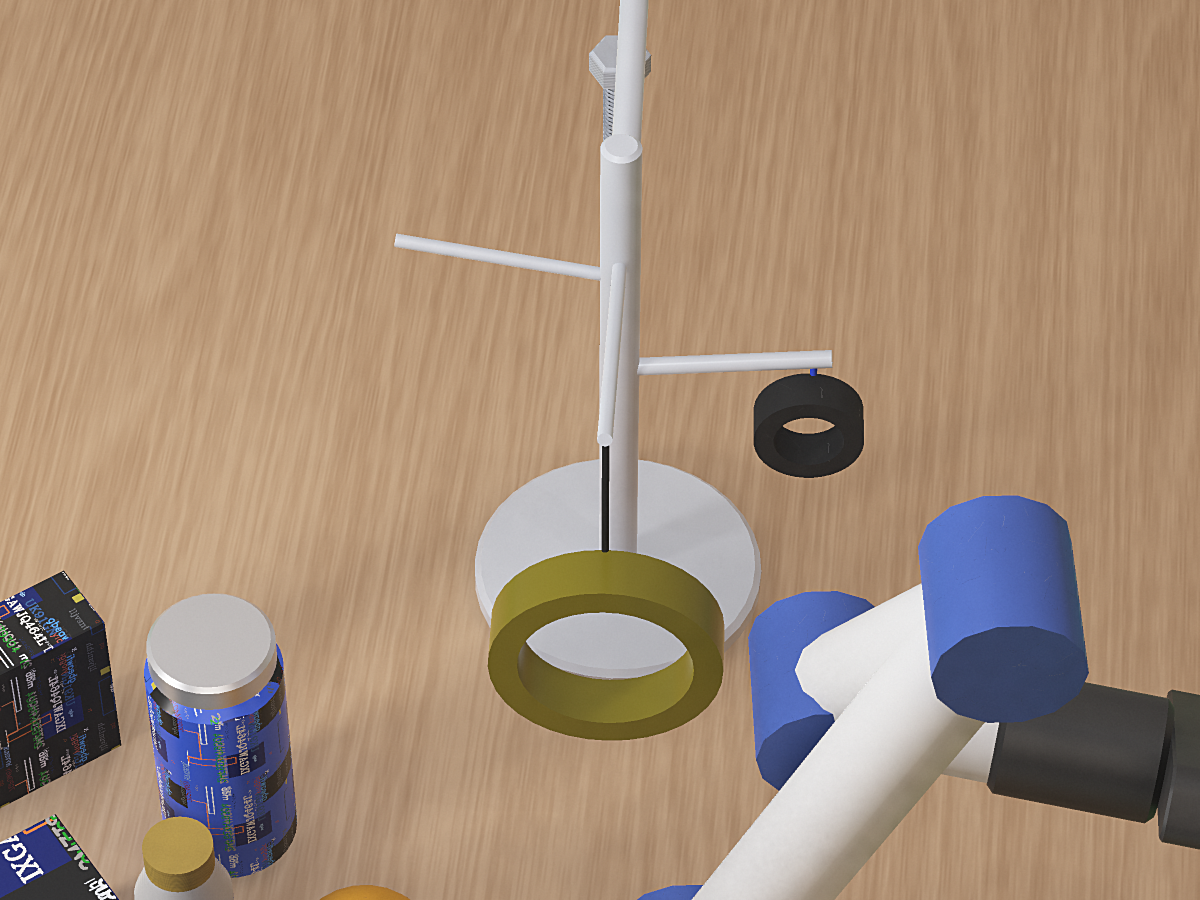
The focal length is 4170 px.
(1) What's the depth to the jar at (222, 727)? Tell me briefly.
Solution: Its depth is about 1.79 m.
(2) quick q: point (125, 135) under 3.3 m from the cam? Reply YES or NO.
Solution: YES
(3) How far back from the lens is point (763, 415)? Tell me briefly.
Solution: About 1.88 m from the camera.
(4) Tell me which of point (153, 847) and point (1104, 130) sits nearer to the lens. Tell me briefly.
Solution: The nearer one is point (153, 847).
(5) I need to know: is point (951, 124) over 4.9 m from the camera? Reply YES or NO.
Solution: NO
